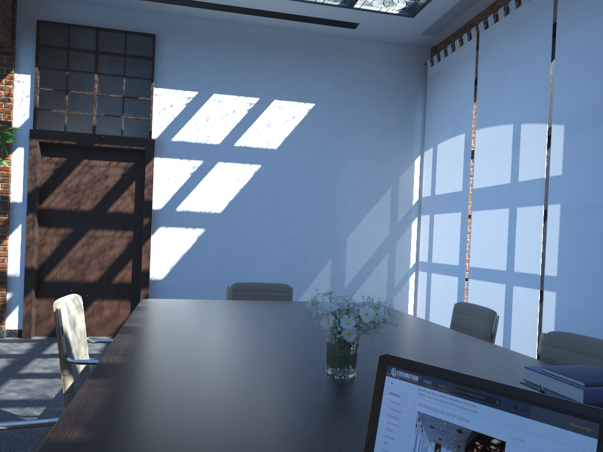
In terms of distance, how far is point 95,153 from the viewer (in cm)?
633

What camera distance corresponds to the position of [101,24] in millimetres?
6256

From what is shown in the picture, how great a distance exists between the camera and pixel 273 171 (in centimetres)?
674

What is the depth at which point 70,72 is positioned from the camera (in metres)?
6.15

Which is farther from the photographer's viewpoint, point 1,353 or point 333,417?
point 1,353

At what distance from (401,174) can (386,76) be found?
1.33 meters

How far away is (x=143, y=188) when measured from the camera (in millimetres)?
6453

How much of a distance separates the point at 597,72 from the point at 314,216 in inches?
144

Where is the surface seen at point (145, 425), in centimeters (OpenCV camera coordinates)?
(-39, 44, 129)

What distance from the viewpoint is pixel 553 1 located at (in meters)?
4.65

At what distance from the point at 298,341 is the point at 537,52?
395 centimetres

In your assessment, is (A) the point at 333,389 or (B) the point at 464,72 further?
(B) the point at 464,72

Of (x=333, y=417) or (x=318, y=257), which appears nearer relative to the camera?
(x=333, y=417)

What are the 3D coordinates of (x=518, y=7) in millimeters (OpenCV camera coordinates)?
(2212, -2443, 5320)

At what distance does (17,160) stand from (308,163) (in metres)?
3.48

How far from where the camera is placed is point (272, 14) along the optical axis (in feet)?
23.0

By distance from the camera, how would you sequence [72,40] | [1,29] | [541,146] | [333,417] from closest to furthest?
[333,417]
[541,146]
[1,29]
[72,40]

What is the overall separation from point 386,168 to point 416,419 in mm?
6446

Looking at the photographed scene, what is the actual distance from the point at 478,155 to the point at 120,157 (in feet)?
13.8

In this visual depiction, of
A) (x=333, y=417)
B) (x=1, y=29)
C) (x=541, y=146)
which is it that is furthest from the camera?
(x=1, y=29)

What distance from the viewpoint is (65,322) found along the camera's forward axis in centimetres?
261

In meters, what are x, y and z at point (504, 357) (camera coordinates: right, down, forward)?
(0.89, 0.48, 2.28)

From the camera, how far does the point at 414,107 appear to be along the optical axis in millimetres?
7145
